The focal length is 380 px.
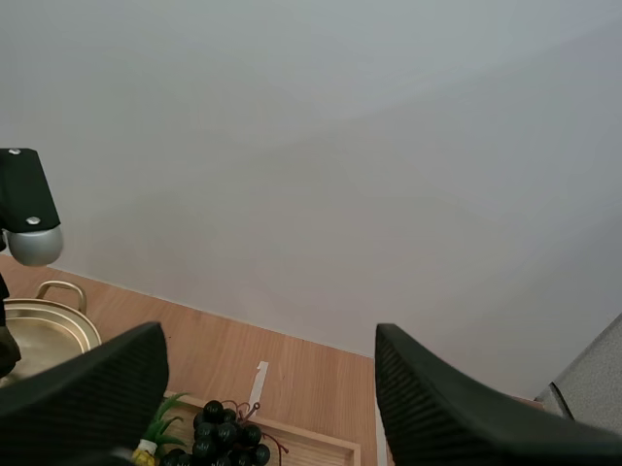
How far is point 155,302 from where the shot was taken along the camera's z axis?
1.779 ft

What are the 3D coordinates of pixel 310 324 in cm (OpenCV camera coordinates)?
(-0.4, 12.7, 54.3)

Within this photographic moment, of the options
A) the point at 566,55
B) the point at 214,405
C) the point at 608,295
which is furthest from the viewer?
the point at 608,295

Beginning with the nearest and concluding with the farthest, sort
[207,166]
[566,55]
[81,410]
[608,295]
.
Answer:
1. [81,410]
2. [566,55]
3. [207,166]
4. [608,295]

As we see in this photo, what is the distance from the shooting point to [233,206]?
1.477ft

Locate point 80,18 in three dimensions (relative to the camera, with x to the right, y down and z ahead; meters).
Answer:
(-0.221, -0.207, 0.353)

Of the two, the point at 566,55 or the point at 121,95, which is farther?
the point at 121,95

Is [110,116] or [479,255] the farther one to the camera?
[479,255]

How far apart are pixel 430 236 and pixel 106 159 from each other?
0.389 m

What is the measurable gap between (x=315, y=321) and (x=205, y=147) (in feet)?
0.925

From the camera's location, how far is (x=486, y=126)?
0.368 m

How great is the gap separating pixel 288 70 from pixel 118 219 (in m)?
0.292

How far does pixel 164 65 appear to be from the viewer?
0.368 meters

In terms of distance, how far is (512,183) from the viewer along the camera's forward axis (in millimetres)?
397

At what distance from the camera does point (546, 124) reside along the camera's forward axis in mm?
361

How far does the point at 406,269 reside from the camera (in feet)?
1.550

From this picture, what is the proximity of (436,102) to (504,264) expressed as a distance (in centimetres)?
21.9

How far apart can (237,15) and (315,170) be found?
165 millimetres

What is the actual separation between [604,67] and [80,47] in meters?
0.490

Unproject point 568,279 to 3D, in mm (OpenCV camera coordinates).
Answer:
(311, 52, 456)

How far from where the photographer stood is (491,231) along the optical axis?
0.431 m

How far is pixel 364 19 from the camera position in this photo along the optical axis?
1.083 feet
